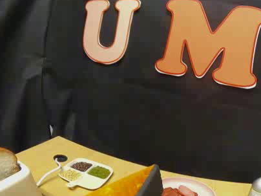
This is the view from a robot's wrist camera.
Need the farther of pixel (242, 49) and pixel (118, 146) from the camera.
Pixel (118, 146).
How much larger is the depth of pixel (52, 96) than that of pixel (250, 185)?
556 mm.
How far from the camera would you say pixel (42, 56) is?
1074 mm.
